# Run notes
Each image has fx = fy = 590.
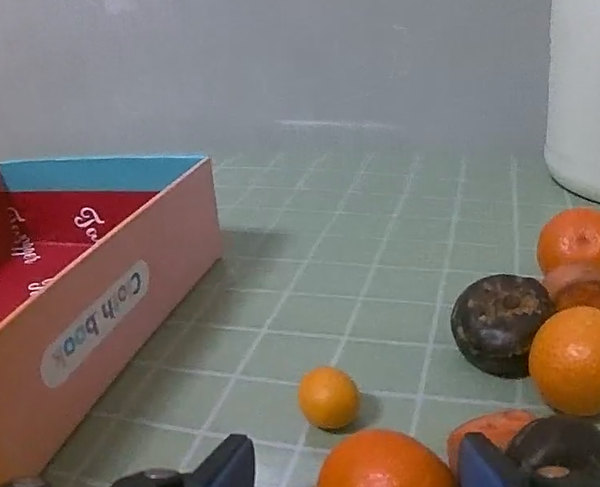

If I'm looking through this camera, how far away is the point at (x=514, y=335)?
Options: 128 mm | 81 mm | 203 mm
203 mm
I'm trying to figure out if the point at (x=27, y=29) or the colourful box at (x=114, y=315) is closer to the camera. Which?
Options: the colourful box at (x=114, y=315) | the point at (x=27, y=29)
the colourful box at (x=114, y=315)
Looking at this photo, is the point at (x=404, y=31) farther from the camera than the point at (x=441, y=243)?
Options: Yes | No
Yes
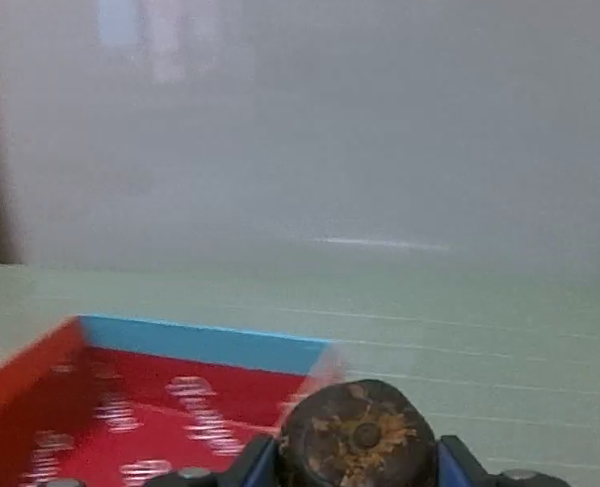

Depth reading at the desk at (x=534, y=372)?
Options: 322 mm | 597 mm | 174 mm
322 mm
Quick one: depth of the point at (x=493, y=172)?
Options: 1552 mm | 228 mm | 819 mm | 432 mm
432 mm
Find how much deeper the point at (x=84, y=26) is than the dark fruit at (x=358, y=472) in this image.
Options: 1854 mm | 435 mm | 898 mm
435 mm
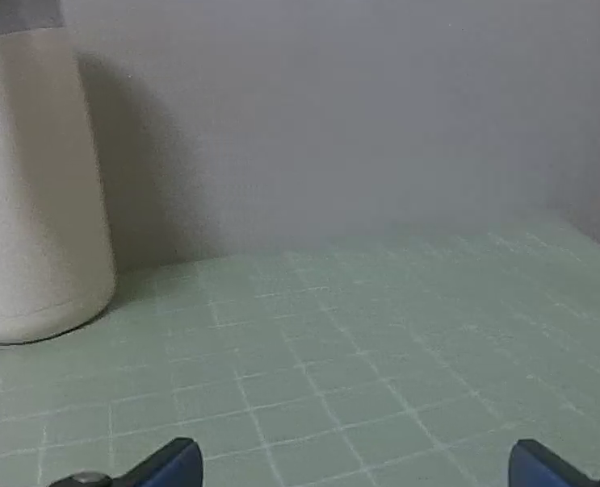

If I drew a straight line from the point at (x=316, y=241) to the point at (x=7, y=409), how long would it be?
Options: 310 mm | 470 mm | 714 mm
310 mm
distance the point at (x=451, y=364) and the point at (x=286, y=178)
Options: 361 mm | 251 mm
251 mm
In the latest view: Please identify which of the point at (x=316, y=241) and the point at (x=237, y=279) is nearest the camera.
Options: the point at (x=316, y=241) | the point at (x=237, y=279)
the point at (x=237, y=279)
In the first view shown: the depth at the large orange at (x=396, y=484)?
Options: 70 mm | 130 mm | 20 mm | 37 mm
130 mm
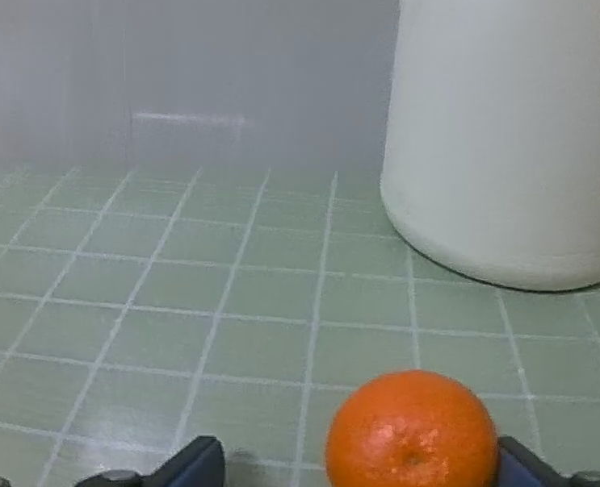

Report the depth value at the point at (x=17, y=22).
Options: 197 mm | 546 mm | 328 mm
328 mm
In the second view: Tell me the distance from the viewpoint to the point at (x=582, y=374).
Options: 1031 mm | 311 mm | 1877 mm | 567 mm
311 mm
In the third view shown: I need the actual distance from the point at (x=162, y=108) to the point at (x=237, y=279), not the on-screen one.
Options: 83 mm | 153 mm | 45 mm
153 mm
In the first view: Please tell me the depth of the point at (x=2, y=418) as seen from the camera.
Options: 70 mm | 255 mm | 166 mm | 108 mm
166 mm
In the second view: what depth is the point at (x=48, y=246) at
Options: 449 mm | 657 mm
657 mm
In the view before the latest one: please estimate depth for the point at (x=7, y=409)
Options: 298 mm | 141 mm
298 mm
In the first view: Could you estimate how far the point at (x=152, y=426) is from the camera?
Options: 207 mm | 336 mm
207 mm
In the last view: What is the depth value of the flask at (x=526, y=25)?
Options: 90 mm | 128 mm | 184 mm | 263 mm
184 mm
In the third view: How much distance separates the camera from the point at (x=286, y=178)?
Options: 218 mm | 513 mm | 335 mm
513 mm
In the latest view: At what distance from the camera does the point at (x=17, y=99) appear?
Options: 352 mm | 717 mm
352 mm
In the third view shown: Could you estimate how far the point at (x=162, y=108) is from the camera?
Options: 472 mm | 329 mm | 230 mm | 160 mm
472 mm
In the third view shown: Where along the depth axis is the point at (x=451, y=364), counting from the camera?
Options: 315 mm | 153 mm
315 mm
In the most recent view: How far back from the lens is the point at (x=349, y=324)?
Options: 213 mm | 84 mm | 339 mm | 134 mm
213 mm
